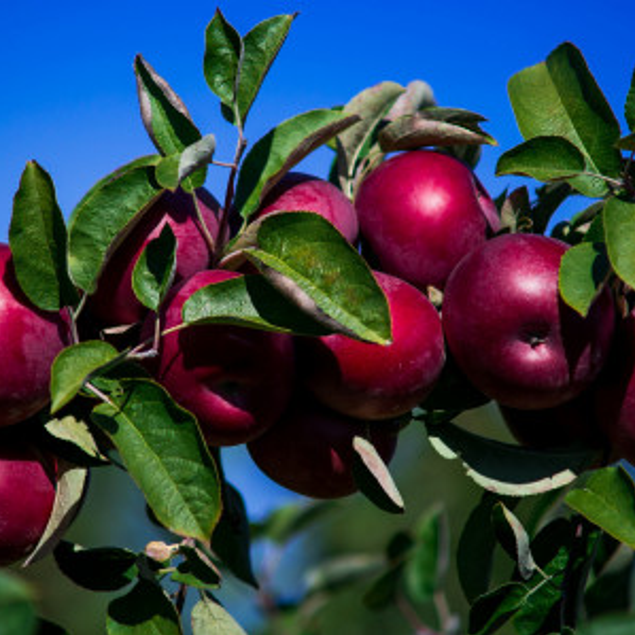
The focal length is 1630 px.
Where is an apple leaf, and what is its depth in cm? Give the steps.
Location: (506, 461)
Endpoints: (430, 442), (574, 478)
Size in the image = √((574 − 430)² + (478 − 442)²) = 148 px
True size ≈ 6.5 cm
Distance = focal length × true size ÷ size in the image = 1630 × 6.5 ÷ 148 = 71.6 cm
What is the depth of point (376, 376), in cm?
67.8
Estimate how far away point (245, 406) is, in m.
0.669
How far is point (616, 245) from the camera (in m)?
0.656
